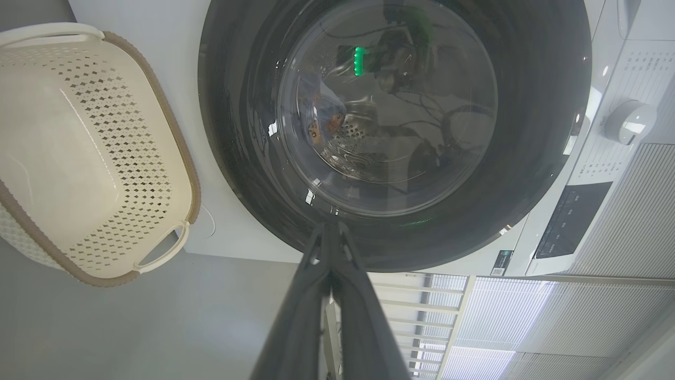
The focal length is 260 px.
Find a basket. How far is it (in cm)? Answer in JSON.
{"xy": [85, 159], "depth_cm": 38.5}
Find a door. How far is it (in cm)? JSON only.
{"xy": [527, 159], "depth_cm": 30.4}
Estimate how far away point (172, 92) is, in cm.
37.2
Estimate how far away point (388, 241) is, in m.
0.390
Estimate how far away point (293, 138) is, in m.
0.375
